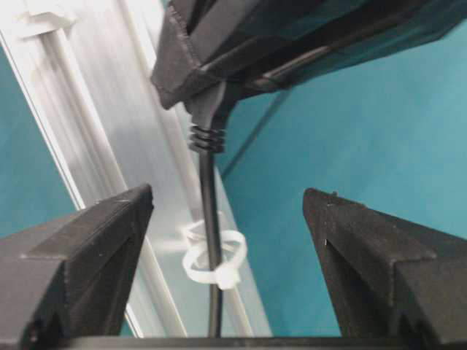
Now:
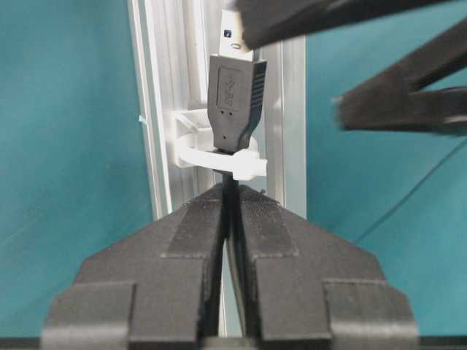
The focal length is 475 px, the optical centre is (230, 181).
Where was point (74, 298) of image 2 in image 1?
out of view
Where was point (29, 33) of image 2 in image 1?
out of view
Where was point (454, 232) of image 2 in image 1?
[369, 92]
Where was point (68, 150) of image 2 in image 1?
out of view
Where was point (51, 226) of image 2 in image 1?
out of view
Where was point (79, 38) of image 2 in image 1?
out of view
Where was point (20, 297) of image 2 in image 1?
out of view
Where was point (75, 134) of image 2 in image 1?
out of view
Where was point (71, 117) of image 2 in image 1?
out of view
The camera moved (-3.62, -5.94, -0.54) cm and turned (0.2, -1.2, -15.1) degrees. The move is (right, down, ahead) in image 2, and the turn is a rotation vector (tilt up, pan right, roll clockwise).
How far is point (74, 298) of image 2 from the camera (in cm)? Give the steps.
Match in image 1: out of view, so can't triangulate
Depth by eye ~ 7.4 cm
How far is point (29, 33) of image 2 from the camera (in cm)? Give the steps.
Match in image 1: out of view, so can't triangulate
Depth by eye ~ 16.9 cm
